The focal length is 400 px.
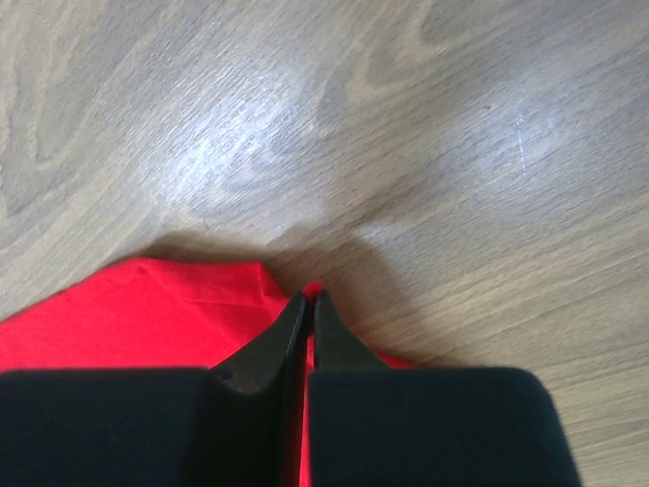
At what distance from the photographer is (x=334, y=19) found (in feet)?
0.426

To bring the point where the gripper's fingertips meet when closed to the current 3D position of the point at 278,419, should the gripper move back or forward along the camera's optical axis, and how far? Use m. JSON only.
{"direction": "back", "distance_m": 0.092}

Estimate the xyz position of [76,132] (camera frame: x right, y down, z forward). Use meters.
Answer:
(-0.106, -0.048, 0.167)

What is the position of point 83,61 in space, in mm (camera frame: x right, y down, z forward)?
(-94, -71, 151)

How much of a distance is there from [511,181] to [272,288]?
0.361 ft

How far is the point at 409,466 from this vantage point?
0.029 meters

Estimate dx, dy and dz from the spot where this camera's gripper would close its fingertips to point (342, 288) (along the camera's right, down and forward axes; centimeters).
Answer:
(1.3, 0.0, 3.5)

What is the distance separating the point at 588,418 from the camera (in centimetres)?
19.9

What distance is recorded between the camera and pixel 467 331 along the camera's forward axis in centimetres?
18.4

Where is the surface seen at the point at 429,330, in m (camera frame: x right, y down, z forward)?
(0.048, 0.040, 0.188)

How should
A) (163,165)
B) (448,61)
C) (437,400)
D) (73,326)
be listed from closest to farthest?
(437,400), (448,61), (163,165), (73,326)

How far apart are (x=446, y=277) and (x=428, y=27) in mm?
97

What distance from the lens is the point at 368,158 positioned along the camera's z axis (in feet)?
0.497

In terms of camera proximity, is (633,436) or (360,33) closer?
(360,33)

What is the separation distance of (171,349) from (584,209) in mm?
209

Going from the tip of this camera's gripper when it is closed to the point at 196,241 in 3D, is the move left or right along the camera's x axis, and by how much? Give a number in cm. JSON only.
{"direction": "left", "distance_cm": 5.5}

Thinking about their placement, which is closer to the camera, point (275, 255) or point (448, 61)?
point (448, 61)

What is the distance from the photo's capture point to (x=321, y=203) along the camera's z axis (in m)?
0.164

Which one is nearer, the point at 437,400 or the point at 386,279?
the point at 437,400

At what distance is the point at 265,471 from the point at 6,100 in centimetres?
18.9

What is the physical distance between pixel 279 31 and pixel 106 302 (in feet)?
0.539

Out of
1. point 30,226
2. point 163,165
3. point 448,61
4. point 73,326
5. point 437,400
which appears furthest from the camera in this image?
point 73,326

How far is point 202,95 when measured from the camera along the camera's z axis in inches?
5.90

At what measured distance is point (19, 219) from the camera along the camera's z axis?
7.75 inches

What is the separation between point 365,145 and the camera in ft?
0.489

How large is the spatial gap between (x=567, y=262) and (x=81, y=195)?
0.214m

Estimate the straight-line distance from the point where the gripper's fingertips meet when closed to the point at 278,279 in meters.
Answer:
0.042
